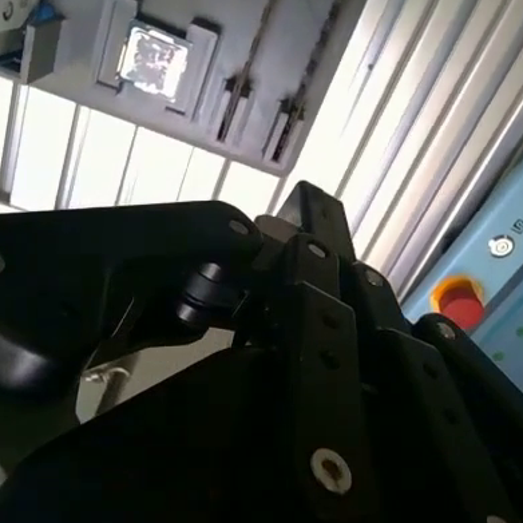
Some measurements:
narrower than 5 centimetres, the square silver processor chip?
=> yes
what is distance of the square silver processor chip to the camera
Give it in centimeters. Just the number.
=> 30.9
